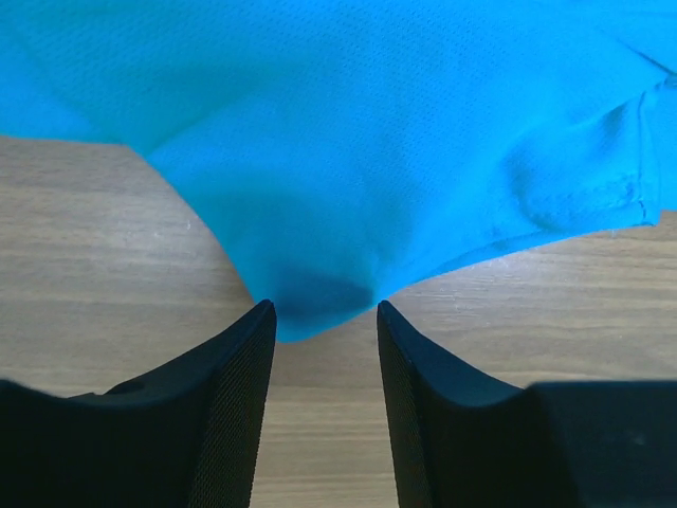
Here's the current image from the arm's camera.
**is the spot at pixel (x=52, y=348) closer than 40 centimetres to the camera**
Yes

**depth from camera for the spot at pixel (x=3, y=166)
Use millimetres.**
131 millimetres

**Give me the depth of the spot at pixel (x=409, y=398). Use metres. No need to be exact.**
0.07 metres

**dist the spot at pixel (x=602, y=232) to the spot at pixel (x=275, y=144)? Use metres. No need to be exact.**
0.14 metres

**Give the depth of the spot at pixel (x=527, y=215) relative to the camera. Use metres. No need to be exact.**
0.15 metres

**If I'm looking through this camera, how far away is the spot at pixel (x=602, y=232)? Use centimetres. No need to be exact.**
17 centimetres

